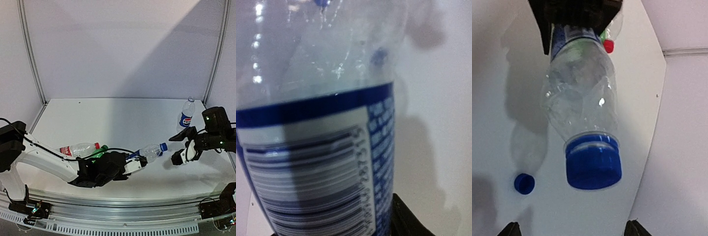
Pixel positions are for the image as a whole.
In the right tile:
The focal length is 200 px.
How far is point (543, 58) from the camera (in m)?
0.302
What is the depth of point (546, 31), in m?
0.189
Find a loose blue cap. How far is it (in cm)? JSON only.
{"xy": [522, 183], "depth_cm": 27.8}
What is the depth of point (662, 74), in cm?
77.3
